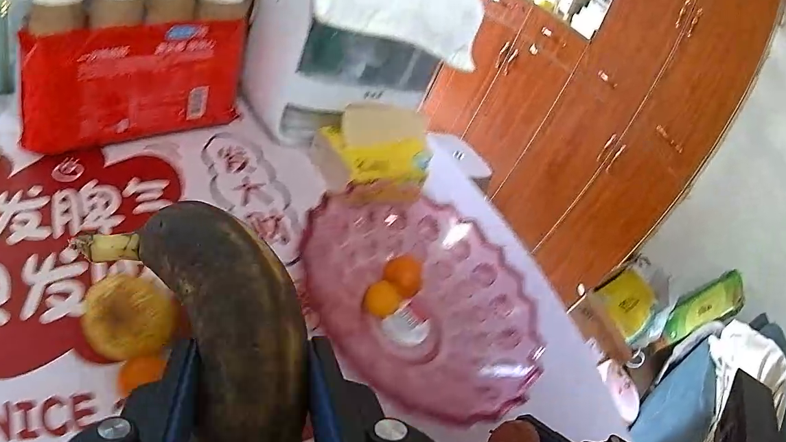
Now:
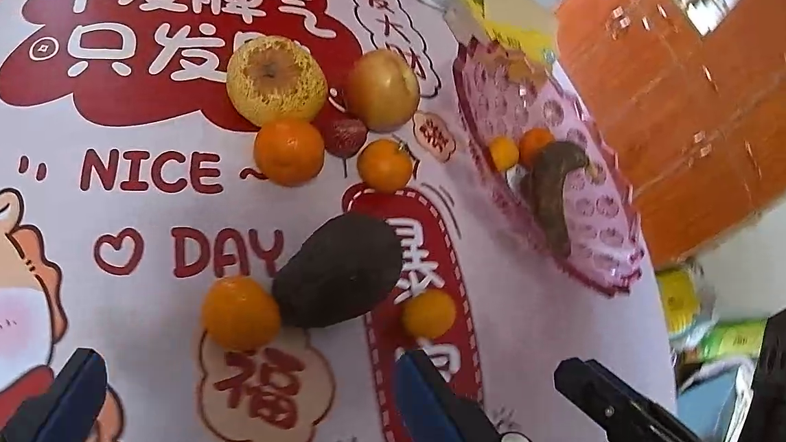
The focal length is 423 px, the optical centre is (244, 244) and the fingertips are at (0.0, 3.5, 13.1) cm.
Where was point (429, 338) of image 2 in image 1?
out of view
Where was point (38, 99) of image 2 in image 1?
out of view
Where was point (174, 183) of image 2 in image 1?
[60, 427]
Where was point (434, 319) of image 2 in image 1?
out of view
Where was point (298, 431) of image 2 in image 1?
out of view
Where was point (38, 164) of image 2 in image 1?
out of view
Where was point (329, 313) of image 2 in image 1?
out of view
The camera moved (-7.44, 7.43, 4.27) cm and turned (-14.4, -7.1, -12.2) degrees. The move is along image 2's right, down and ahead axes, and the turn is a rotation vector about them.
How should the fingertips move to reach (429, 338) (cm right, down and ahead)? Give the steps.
Same point in image 1: out of view, so can't triangulate
Depth by eye ≈ 26.6 cm
Right of the camera ≈ 12.7 cm
Down from the camera ≈ 6.5 cm
From the fingertips = (right, down, depth) - fingertips = (12.7, 6.5, 26.6) - (0.0, 3.5, 13.1) = (12.7, 3.0, 13.5) cm
Is that point where the fingertips would close? no
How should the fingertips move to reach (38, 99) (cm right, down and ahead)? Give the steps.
Same point in image 1: out of view, so can't triangulate
Depth by eye ≈ 27.2 cm
Right of the camera ≈ -15.2 cm
Down from the camera ≈ -10.7 cm
From the fingertips = (right, down, depth) - fingertips = (-15.2, -10.7, 27.2) - (0.0, 3.5, 13.1) = (-15.2, -14.2, 14.1) cm
Is that point where the fingertips would close? no
